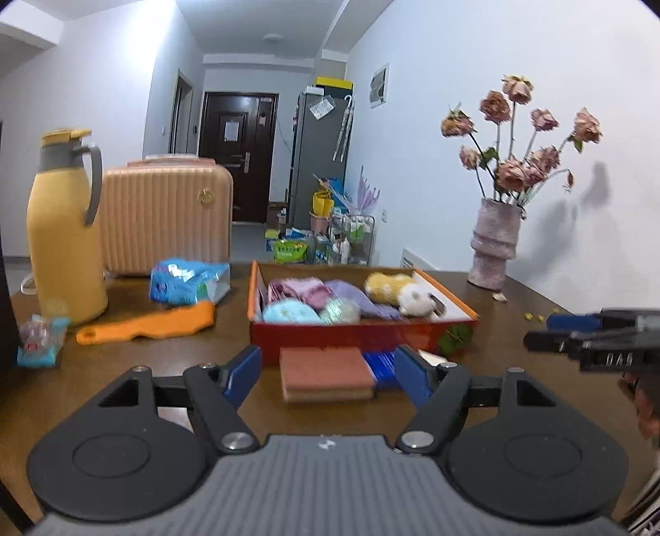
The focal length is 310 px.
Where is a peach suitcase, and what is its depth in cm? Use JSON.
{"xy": [165, 219], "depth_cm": 55.5}
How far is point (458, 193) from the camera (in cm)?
128.0
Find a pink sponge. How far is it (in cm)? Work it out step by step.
Location: (326, 373)
Edges: (280, 375), (373, 375)
Size in the image = 373 - 280 = 93 px
Physical size ~ 10.6 cm
Distance from the camera = focal length * physical size / size in the image = 310 * 10.6 / 93 = 35.3 cm
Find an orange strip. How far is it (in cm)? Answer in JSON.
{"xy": [149, 326], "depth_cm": 42.5}
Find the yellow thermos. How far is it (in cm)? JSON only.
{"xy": [66, 231], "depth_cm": 33.5}
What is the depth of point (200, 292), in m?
0.498
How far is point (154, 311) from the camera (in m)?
0.475
